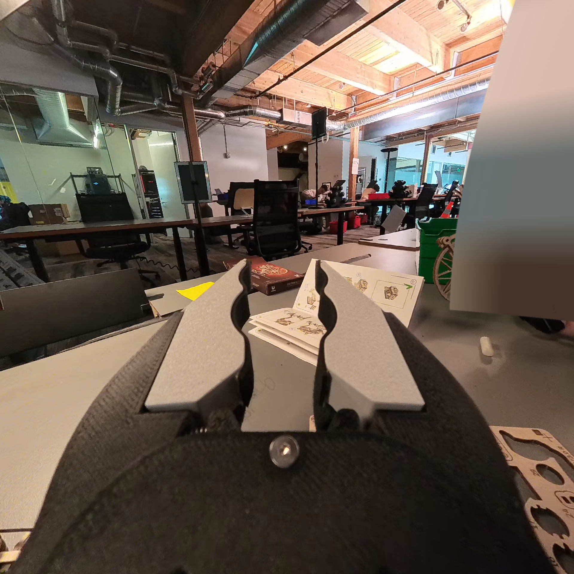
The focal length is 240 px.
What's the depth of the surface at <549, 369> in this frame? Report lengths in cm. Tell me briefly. Maybe 22.8 cm.
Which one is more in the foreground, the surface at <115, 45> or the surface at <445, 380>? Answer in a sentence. The surface at <445, 380> is closest.
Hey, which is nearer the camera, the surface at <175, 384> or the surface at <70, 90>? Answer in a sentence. The surface at <175, 384> is nearer the lens.
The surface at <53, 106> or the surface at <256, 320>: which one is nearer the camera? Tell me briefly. Looks like the surface at <256, 320>.
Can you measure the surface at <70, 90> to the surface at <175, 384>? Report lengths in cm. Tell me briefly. Estimated: 530.1 cm.
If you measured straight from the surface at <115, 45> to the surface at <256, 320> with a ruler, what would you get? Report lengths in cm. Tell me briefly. Straight line: 517.7 cm.
